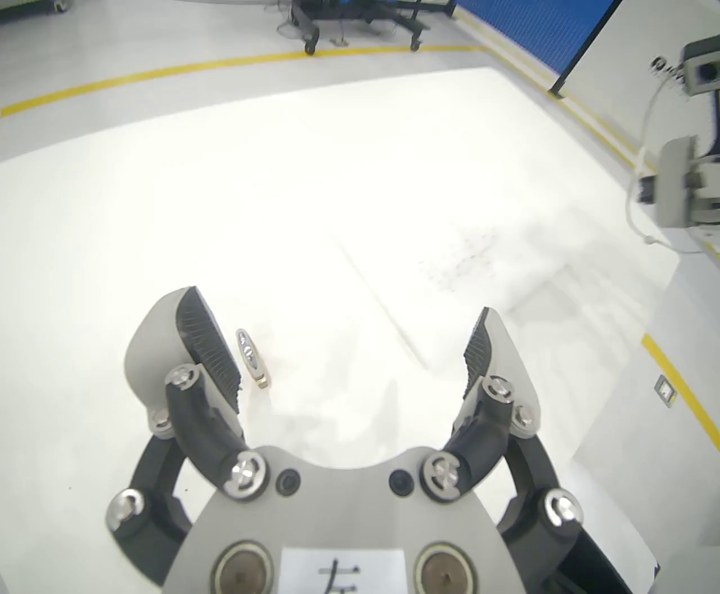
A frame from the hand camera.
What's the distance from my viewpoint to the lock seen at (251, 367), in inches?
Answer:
8.3 inches
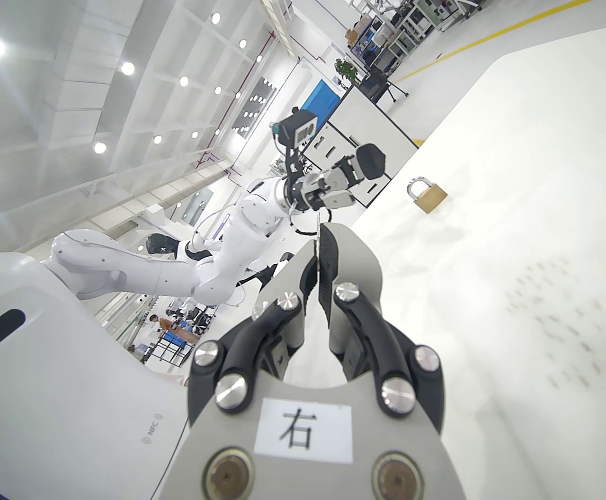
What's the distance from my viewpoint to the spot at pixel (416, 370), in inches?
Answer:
2.5 inches
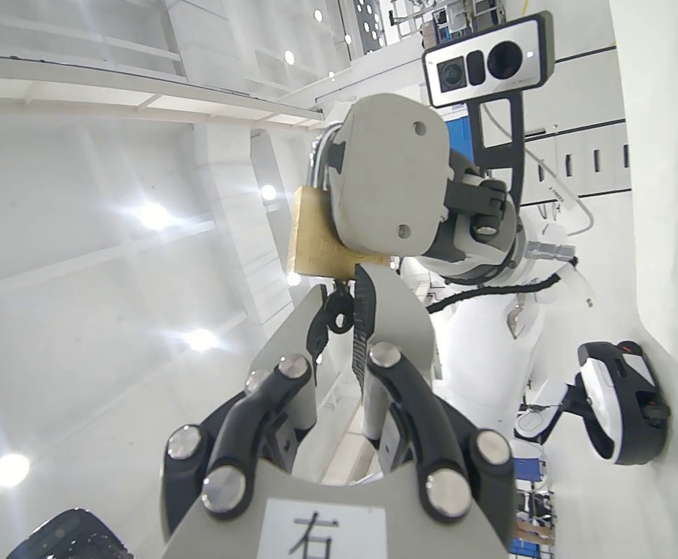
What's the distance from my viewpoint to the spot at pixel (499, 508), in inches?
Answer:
2.5 inches
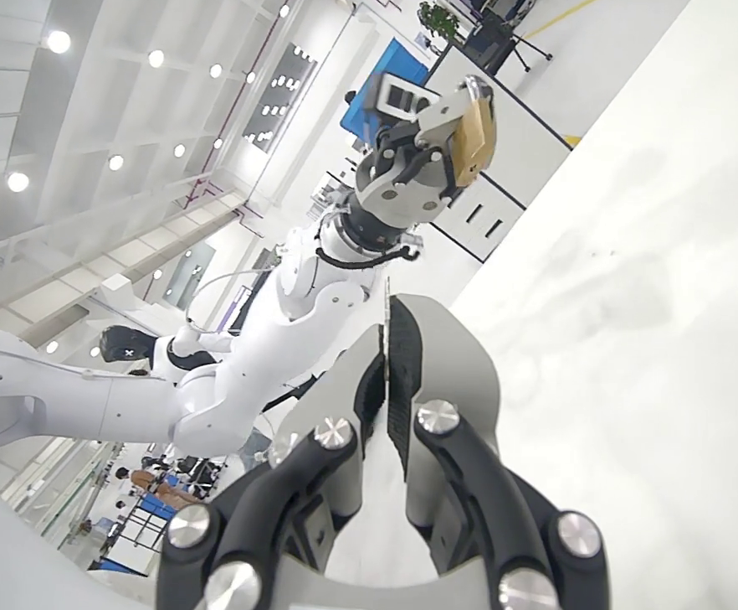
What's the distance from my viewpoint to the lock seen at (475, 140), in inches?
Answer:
9.5 inches
